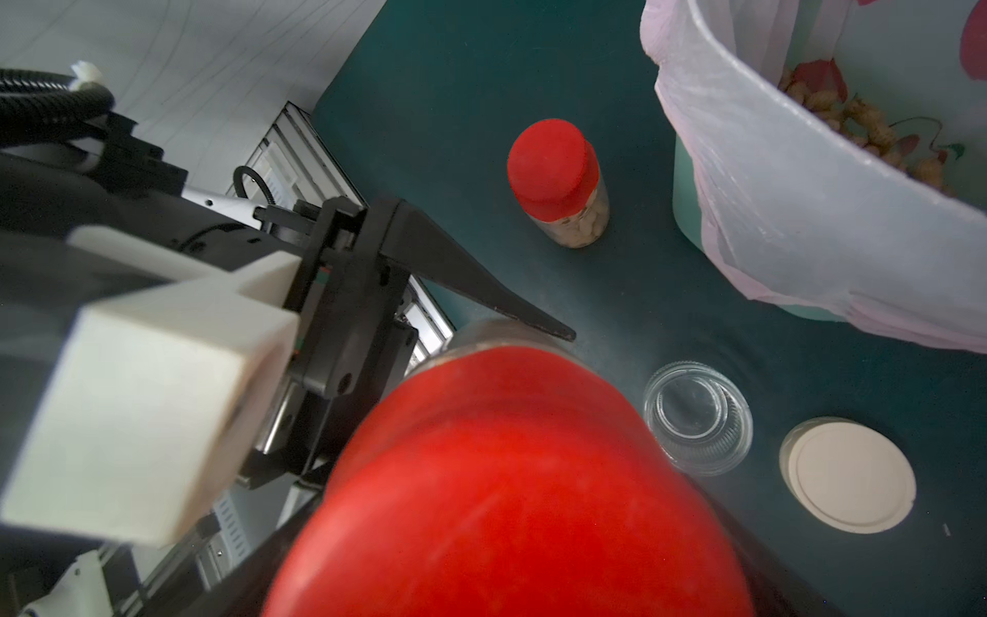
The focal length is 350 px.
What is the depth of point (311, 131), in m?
0.549
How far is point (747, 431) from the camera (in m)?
0.317
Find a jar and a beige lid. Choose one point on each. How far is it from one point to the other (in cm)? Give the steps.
Jar: pixel (553, 168), depth: about 26.6 cm
Beige lid: pixel (848, 474), depth: about 27.7 cm
Gap across the image: about 32.8 cm
Depth gap = 27.7 - 26.6 = 1.1 cm
Total distance = sqrt(gap across the image^2 + depth gap^2) = sqrt(32.8^2 + 1.1^2) = 32.8 cm
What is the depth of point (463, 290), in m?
0.127
